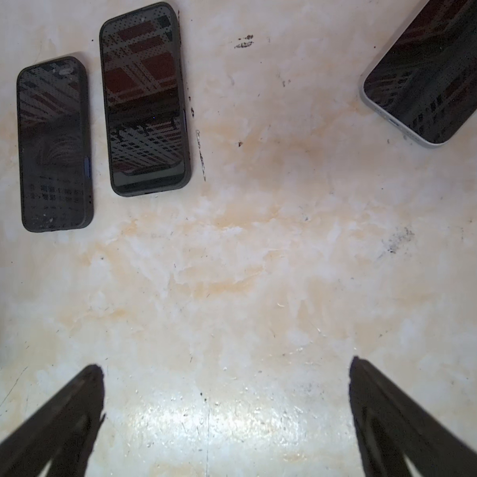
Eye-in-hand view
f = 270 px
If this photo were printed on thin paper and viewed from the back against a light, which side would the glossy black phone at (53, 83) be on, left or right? right
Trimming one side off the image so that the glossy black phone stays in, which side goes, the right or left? right
